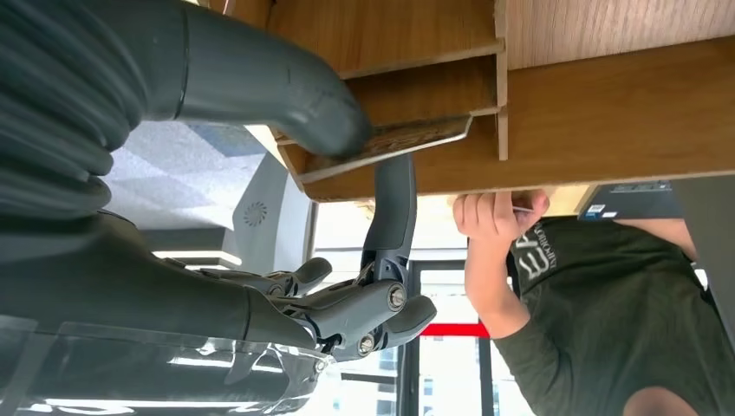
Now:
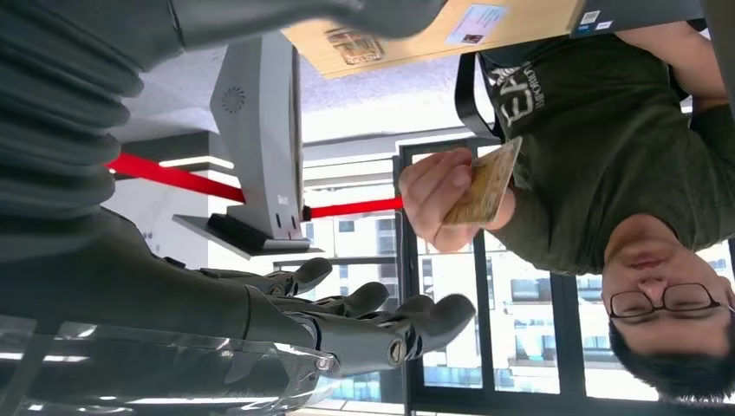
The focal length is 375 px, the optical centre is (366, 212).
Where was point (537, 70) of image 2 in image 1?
[547, 230]
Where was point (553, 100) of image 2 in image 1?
[565, 259]
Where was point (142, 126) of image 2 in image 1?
[165, 217]
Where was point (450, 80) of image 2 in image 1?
hidden
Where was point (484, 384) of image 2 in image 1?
out of view
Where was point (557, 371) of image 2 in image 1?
out of view
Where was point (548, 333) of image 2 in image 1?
out of view
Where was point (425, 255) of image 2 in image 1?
[426, 376]
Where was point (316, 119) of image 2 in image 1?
[331, 227]
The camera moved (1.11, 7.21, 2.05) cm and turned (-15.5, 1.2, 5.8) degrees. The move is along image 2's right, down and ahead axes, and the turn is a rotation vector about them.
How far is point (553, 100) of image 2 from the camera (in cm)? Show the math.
Match in image 1: (565, 259)
Lens distortion: small
With the camera's turn undone = (565, 259) rotated by (15.5, -1.2, -5.8) degrees = (556, 137)
Parallax in y = 137 - 100 = 37 px
Pixels from centre = 137 - 212 = -75 px
Depth = (focal length · move down - pixels from centre · move ahead) / parallax = (375 · 7.21 - (-75) · 2.05) / 37 = (2703.75 - (-153.75)) / 37 = 2857.5 / 37 = 77.2 cm
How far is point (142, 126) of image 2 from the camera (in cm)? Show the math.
Match in image 1: (165, 217)
Lens distortion: small
With the camera's turn undone = (165, 217) rotated by (15.5, -1.2, -5.8) degrees = (146, 135)
Parallax in y = 135 - 126 = 9 px, too small to triangulate
Depth by eye ≈ 284.7 cm
